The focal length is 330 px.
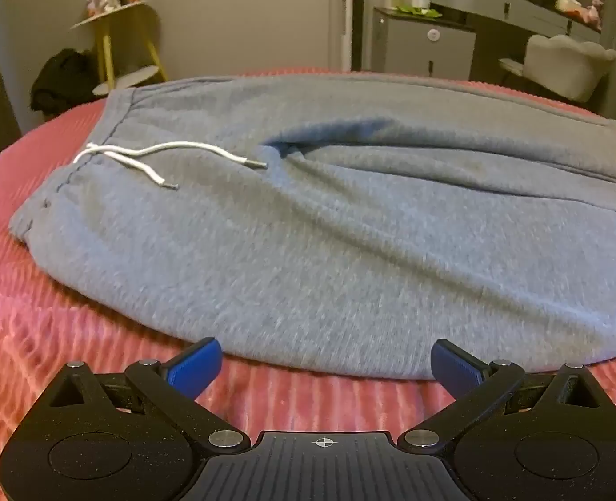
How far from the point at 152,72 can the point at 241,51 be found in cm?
53.4

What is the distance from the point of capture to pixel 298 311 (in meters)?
0.188

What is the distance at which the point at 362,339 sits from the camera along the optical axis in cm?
17.5

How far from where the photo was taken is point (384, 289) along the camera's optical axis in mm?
198

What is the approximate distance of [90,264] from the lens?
0.191m

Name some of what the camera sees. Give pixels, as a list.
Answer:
- big bed (34, 324)

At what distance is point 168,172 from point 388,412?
10.78 inches

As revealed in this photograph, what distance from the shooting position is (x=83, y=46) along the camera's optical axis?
1.477 m

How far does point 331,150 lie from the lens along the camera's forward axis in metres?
0.307

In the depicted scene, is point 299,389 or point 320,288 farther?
point 320,288

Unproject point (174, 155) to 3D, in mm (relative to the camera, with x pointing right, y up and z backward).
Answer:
(-132, 94, -302)

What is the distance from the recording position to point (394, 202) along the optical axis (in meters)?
0.257

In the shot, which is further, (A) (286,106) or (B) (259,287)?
(A) (286,106)

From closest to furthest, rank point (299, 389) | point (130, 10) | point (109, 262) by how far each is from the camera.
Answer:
point (299, 389), point (109, 262), point (130, 10)

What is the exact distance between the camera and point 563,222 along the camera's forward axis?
0.247m

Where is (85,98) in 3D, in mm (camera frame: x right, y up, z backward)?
(-1291, 881, -1457)

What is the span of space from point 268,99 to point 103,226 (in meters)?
0.293

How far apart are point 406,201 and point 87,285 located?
0.802 ft
